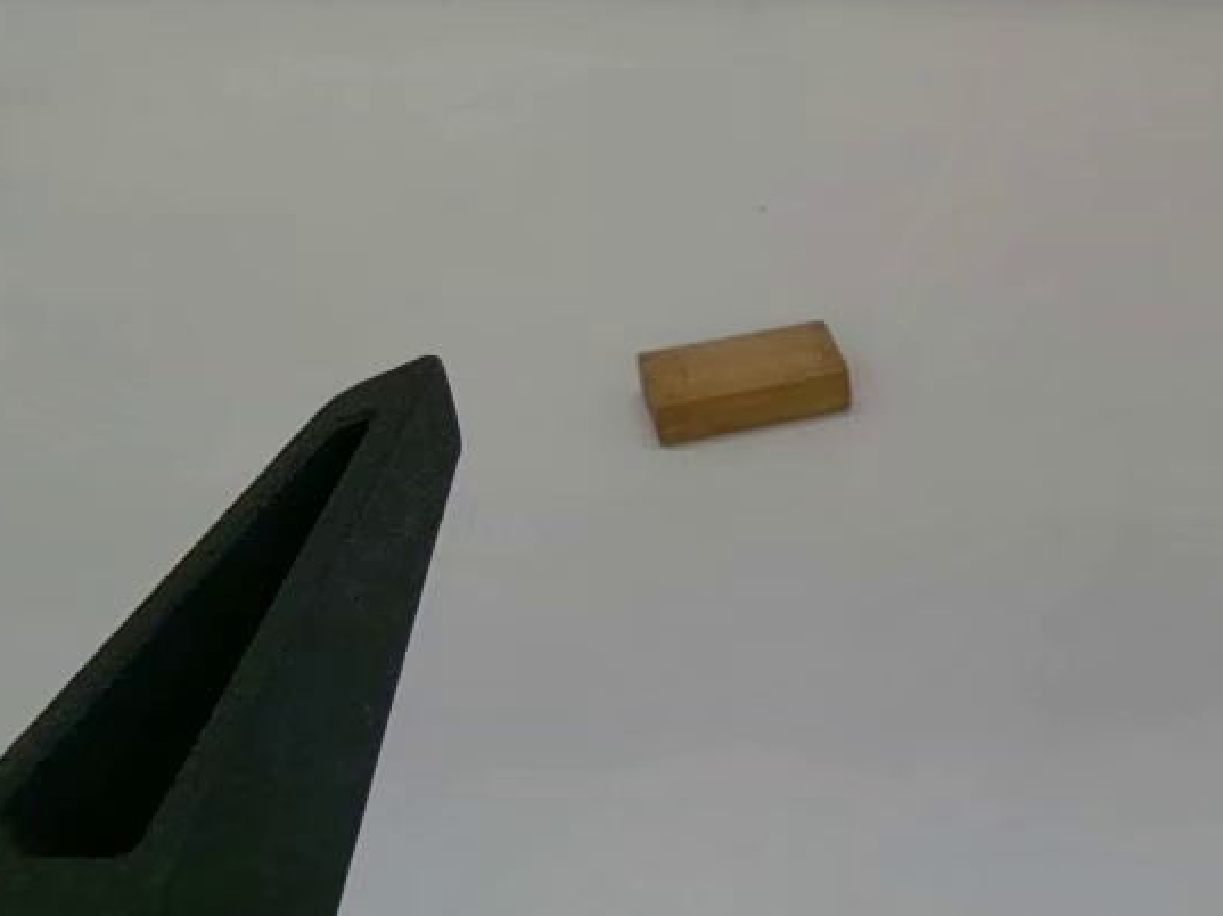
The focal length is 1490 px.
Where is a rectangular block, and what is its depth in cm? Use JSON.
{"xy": [752, 379], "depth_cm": 44.7}
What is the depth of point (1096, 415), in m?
0.46
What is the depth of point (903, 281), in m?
0.51
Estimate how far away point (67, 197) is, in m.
0.56
